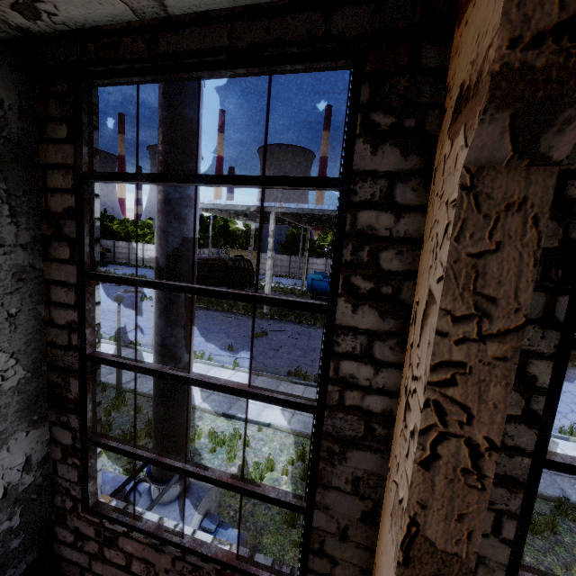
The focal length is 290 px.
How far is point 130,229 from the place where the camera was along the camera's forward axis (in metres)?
47.2

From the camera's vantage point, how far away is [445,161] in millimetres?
1821

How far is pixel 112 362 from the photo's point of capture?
3.27 meters

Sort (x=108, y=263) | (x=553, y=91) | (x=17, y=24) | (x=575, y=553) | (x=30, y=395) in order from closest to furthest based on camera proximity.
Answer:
(x=553, y=91) → (x=17, y=24) → (x=30, y=395) → (x=575, y=553) → (x=108, y=263)

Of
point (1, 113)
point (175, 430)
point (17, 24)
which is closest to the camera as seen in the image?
point (17, 24)

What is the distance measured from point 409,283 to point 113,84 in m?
3.48

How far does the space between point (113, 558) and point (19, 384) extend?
8.09ft

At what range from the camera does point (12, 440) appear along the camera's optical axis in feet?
10.7

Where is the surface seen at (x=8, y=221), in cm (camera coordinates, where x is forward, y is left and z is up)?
(298, 289, 68)

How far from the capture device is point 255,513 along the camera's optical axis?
579 cm

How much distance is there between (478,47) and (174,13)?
1992 millimetres

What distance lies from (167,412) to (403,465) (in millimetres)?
3634

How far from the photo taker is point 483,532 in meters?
2.38

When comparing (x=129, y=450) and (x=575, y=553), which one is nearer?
(x=129, y=450)

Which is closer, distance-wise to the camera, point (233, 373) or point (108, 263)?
point (233, 373)

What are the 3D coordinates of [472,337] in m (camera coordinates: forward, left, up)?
(1.51, -0.96, -0.26)

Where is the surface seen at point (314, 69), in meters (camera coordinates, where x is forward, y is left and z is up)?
(2.42, -0.22, 1.83)

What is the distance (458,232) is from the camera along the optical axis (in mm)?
1467

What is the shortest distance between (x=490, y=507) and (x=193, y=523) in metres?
4.19

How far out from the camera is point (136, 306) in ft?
69.6

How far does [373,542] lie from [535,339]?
2.28m

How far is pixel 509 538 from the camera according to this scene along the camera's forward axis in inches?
91.6

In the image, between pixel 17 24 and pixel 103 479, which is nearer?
pixel 17 24
